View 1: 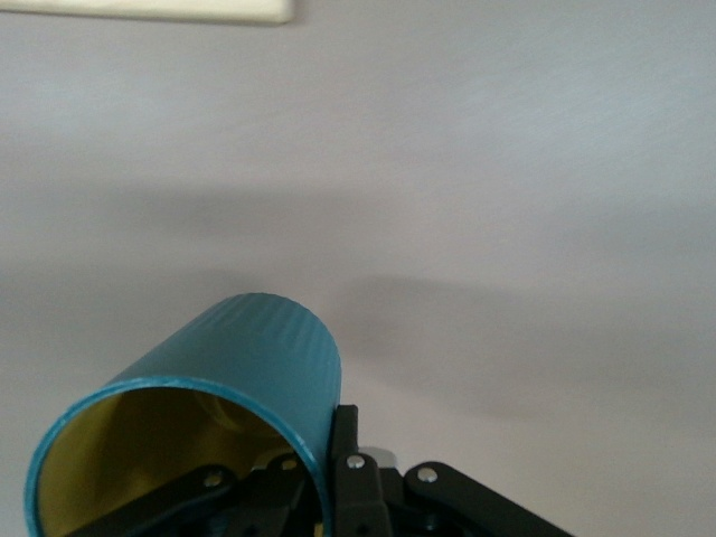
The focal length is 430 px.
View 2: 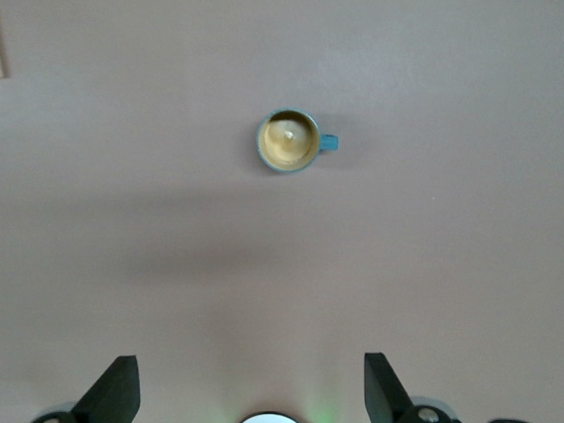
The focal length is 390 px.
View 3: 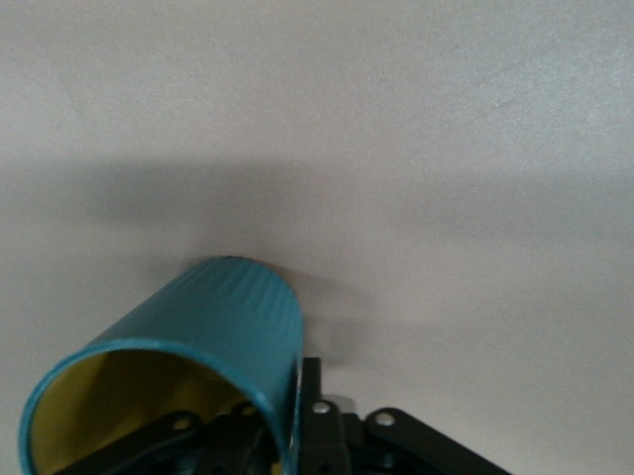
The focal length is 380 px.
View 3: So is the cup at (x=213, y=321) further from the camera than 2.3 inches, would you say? yep
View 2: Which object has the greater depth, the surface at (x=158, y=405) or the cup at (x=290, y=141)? the surface at (x=158, y=405)
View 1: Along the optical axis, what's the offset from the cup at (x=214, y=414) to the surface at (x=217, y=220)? ~2.8 inches
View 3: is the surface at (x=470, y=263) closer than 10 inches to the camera yep
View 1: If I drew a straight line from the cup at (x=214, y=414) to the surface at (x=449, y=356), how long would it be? ~6.0 inches
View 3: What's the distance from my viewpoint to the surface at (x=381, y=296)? ~7.4 inches
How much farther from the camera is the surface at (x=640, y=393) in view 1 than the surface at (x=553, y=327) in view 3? 4.0 inches
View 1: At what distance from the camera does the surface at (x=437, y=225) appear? ~10.6 inches
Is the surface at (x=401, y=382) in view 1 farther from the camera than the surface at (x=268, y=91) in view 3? yep
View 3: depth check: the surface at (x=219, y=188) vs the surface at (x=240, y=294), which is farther the surface at (x=219, y=188)
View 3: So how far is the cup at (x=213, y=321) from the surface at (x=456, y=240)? ~4.5 inches
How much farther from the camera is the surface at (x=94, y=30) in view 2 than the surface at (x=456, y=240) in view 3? 14.9 inches
